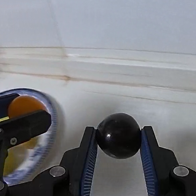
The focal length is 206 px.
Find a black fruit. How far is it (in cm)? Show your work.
Position in the image: (119, 135)
Edges: (96, 136), (141, 136)
Size in pixels = 141 - 96 = 45 px
Physical size: about 2.5 cm
Distance = focal length * physical size / size in pixels = 206 * 2.5 / 45 = 11.4 cm
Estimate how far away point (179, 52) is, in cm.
31.2
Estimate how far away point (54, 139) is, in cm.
28.8
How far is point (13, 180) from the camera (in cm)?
22.0
